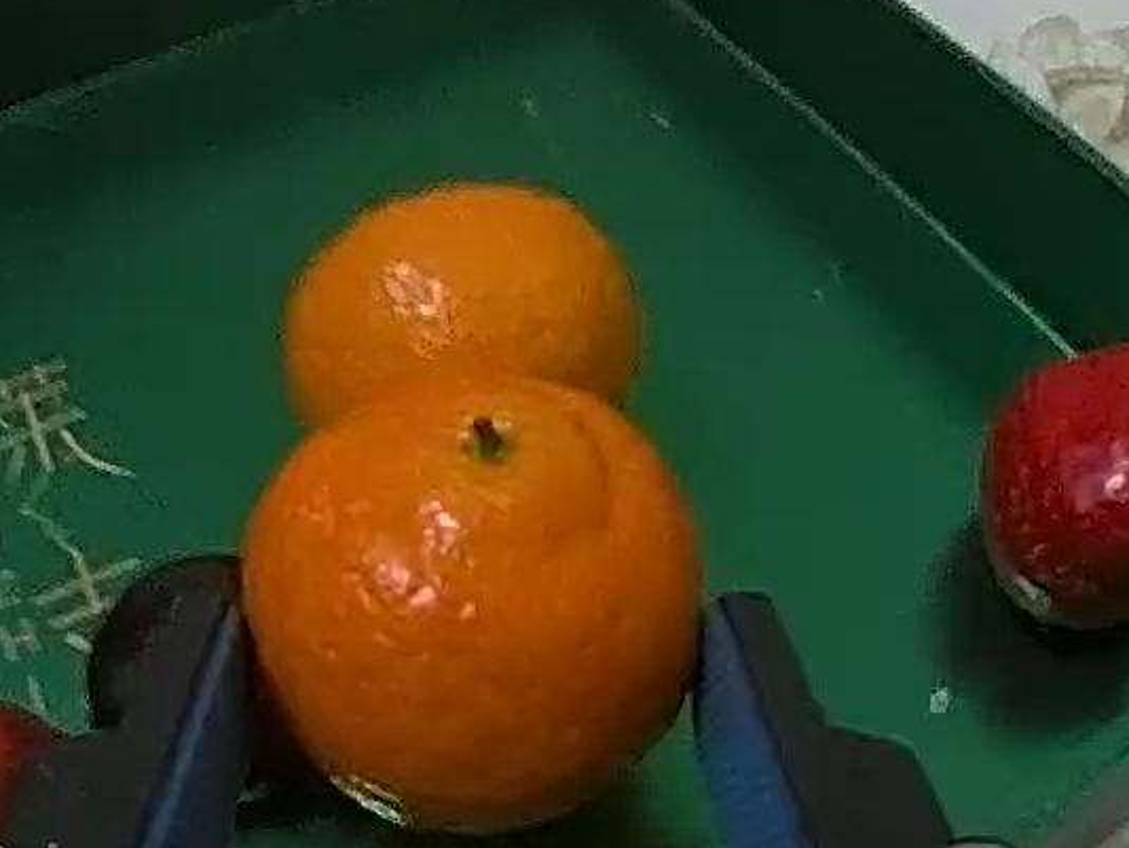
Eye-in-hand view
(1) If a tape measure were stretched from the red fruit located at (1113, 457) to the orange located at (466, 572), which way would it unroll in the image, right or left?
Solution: Left
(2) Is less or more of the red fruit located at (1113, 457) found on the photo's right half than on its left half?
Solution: More
